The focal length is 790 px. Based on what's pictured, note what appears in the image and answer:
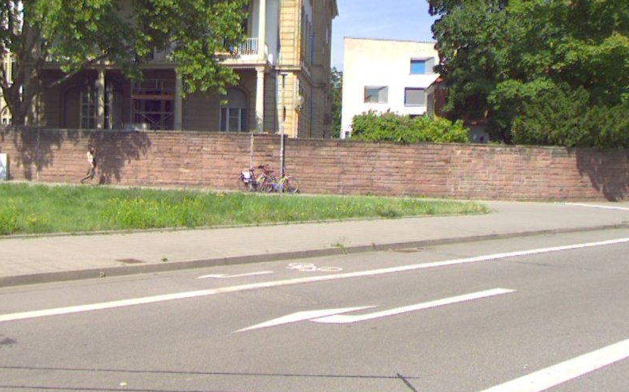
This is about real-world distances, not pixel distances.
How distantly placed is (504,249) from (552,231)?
5.13 m

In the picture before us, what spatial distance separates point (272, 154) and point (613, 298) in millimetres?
22460

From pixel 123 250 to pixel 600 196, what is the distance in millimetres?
30047

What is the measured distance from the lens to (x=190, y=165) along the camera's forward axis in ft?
105

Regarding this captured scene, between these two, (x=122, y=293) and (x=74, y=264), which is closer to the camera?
(x=122, y=293)

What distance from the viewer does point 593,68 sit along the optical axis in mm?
37341

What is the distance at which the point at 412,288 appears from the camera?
34.3 ft

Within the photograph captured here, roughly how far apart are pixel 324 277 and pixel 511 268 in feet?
11.3

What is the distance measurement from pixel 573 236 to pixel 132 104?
30.5m

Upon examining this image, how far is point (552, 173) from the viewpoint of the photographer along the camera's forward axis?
119 feet

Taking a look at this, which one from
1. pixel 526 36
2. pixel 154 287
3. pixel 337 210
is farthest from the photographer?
pixel 526 36

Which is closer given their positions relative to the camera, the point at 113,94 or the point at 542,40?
the point at 542,40

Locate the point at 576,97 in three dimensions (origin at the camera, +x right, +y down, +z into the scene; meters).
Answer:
(10.90, -4.12, 36.86)

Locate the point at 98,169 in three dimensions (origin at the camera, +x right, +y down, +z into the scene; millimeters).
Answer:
(-8989, -1055, 32050)

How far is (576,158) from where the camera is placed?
3690cm

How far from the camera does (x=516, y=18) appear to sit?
42.8 metres

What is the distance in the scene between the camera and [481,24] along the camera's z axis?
4361cm

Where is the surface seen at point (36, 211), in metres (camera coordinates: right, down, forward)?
(-5.80, 0.33, 15.84)

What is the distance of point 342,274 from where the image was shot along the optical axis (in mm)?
11639

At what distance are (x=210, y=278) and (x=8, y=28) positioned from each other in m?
23.6

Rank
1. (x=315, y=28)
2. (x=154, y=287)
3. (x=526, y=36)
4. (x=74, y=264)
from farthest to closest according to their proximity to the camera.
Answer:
(x=315, y=28)
(x=526, y=36)
(x=74, y=264)
(x=154, y=287)

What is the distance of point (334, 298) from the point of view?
9425 mm

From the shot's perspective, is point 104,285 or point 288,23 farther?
point 288,23
